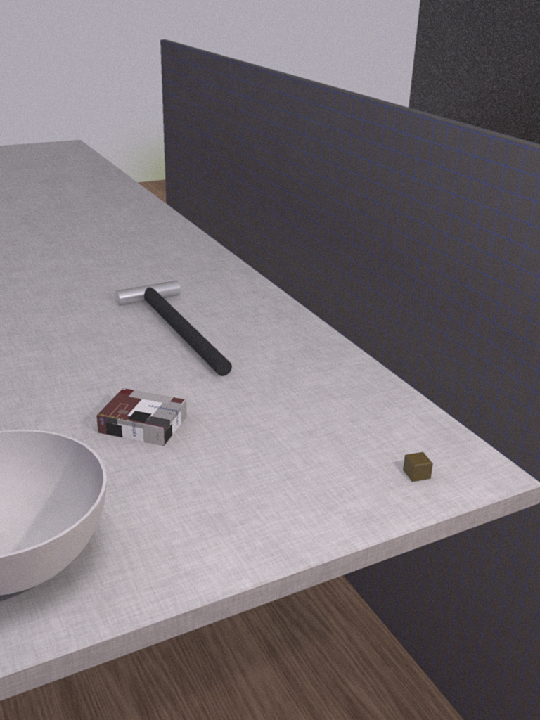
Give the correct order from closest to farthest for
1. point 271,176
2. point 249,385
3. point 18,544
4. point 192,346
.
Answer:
point 18,544, point 249,385, point 192,346, point 271,176

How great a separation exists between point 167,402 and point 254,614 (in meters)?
1.086

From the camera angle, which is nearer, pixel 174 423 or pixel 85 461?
pixel 85 461

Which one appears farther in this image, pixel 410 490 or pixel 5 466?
pixel 410 490

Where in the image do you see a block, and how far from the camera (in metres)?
(418, 466), 0.884 metres

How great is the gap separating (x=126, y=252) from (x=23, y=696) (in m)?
0.988

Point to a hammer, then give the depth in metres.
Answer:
(175, 320), 1.216 metres

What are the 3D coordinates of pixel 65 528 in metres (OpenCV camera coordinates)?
(-0.209, 0.172, 0.789)

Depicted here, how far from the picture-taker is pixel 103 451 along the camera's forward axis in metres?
0.932

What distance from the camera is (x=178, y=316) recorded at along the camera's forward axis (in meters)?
1.221

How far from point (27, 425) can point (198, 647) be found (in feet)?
3.372

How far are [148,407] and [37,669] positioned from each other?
1.244 ft

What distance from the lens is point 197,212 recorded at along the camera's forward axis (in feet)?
8.040

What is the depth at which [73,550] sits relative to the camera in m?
0.693

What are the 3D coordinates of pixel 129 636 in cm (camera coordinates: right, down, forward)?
(-12.6, 24.8, 69.1)

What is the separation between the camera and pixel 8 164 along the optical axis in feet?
7.054

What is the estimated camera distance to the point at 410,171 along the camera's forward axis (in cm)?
145.5

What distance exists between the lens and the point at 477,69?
534.4 centimetres

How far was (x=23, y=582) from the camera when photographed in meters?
0.675
